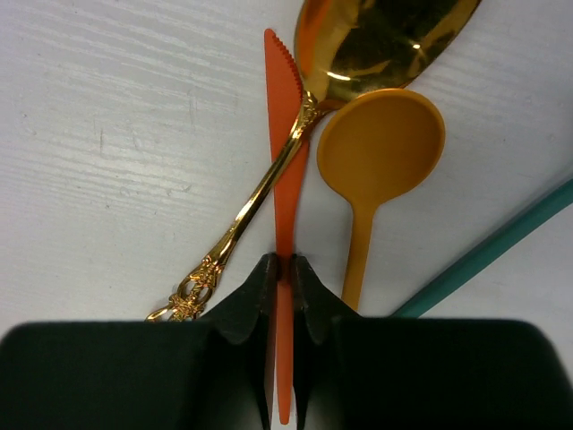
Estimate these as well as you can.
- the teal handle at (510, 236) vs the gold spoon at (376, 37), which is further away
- Depth comparison of the teal handle at (510, 236) and the gold spoon at (376, 37): the farther is the teal handle.
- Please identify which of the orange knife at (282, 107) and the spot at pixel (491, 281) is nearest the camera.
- Measured from the camera, the closer of the orange knife at (282, 107) and the spot at pixel (491, 281) is the orange knife at (282, 107).
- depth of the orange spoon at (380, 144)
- The orange spoon at (380, 144) appears at a camera distance of 5 inches.
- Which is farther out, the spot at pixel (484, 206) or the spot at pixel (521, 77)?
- As for the spot at pixel (484, 206) and the spot at pixel (521, 77), the farther away is the spot at pixel (484, 206).
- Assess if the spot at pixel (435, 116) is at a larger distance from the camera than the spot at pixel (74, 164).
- No
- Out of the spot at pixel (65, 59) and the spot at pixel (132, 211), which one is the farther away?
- Between the spot at pixel (65, 59) and the spot at pixel (132, 211), the more distant from the lens is the spot at pixel (132, 211).
